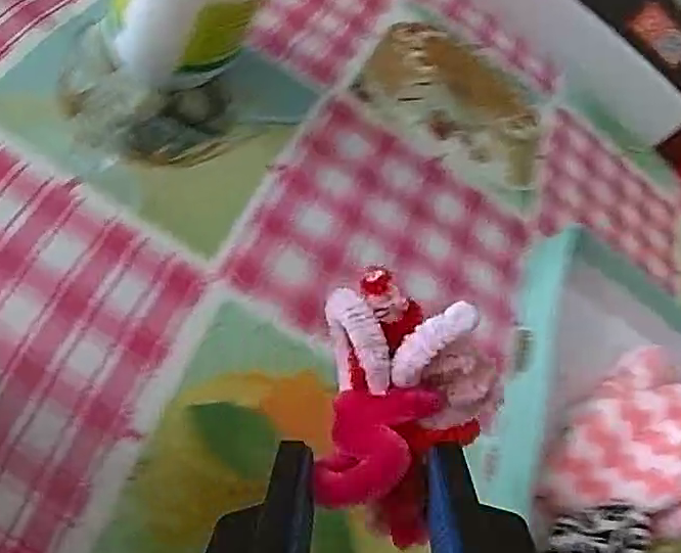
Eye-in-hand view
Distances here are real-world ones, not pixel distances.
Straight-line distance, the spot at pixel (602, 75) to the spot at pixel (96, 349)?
17.1 in
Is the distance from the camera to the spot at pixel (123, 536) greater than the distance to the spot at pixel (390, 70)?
Nope.
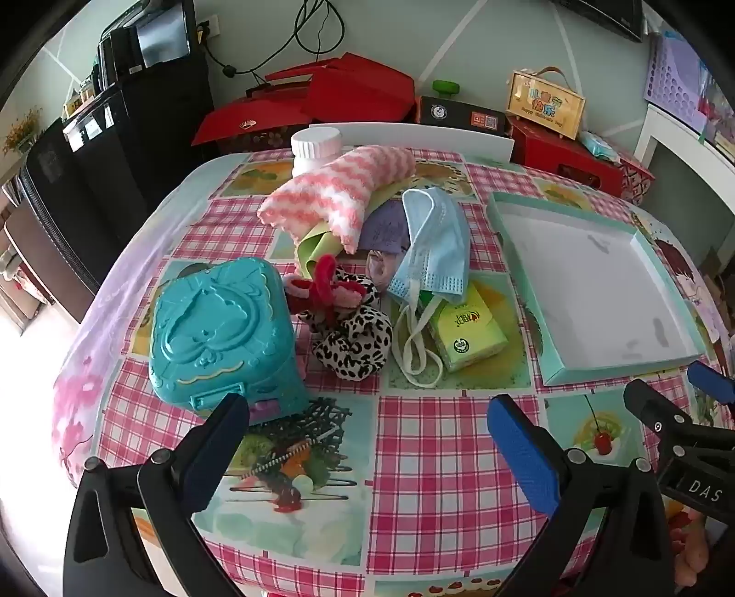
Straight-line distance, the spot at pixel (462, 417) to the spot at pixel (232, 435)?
5.9 in
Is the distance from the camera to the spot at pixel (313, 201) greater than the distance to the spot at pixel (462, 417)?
Yep.
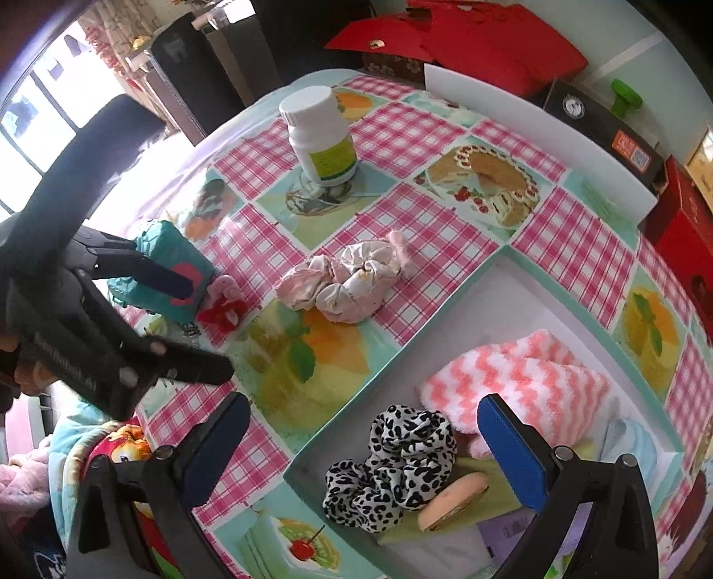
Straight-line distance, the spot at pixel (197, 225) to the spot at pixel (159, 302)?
5.4 in
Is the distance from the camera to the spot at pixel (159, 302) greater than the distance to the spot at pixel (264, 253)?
Nope.
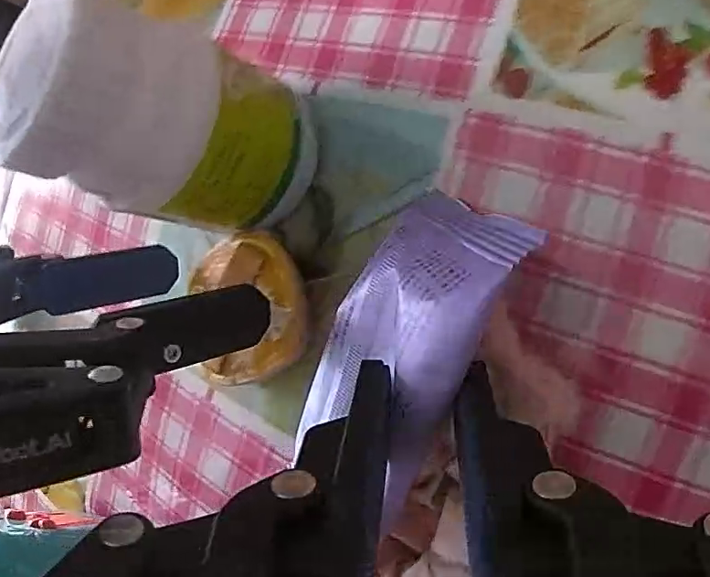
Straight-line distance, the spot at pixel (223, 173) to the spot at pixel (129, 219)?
4.2 in
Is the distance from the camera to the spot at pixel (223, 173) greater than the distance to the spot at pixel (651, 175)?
Yep.
